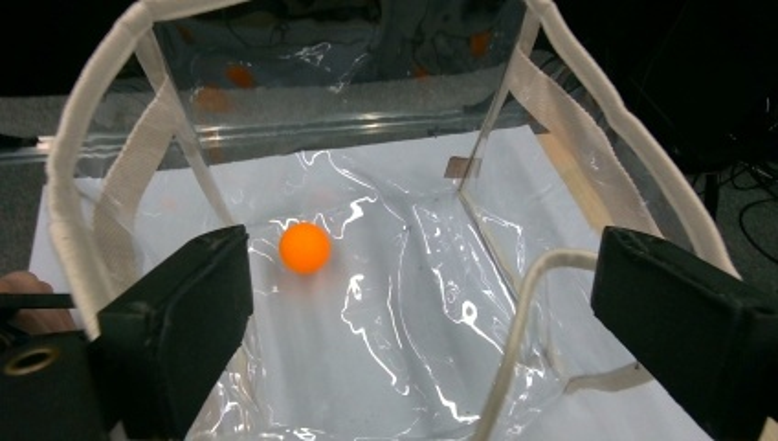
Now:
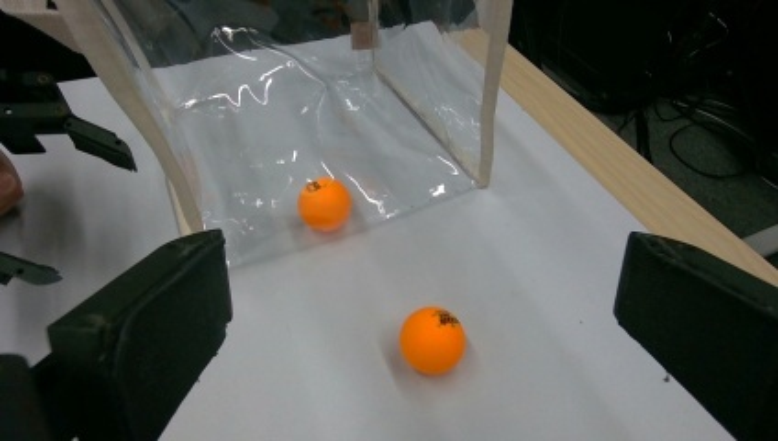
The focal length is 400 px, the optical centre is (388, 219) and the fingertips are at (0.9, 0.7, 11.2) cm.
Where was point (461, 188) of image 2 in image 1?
[544, 392]
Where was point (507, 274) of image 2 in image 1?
out of view
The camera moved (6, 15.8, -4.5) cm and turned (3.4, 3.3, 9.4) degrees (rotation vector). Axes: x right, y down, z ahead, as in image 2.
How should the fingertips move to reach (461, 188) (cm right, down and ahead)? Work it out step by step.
Same point in image 1: (544, 392)
Lens distortion: small
Without the rotation = (544, 392) rotated by (-3.4, -3.3, -9.4) degrees = (550, 390)
Parallax in y = 390 - 188 = 202 px
Pixels from centre = 390 - 219 = 171 px
Depth = (focal length · move down - pixels from centre · move ahead) / parallax = (400 · 15.8 - 171 · (-4.5)) / 202 = (6320 - (-769.5)) / 202 = 7089.5 / 202 = 35.1 cm
Right of the camera = (x - centre x) · depth / focal length = (461 - 388) · 35.1 / 400 = 6.4 cm
Down from the camera = (y - centre y) · depth / focal length = (188 - 219) · 35.1 / 400 = -2.7 cm
Offset = (right, down, depth) - fingertips = (6.4, -2.7, 35.1) - (0.9, 0.7, 11.2) = (5.5, -3.4, 23.9) cm
Between the fingers? no
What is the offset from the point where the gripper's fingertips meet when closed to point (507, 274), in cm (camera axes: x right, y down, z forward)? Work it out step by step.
Same point in image 1: out of view, so can't triangulate
Depth ≈ 29.8 cm
Right of the camera = (x - centre x) · depth / focal length = (507 - 388) · 29.8 / 400 = 8.9 cm
Down from the camera = (y - centre y) · depth / focal length = (274 - 219) · 29.8 / 400 = 4.1 cm
Offset = (right, down, depth) - fingertips = (8.9, 4.1, 29.8) - (0.9, 0.7, 11.2) = (8.0, 3.4, 18.6) cm
Between the fingers? no
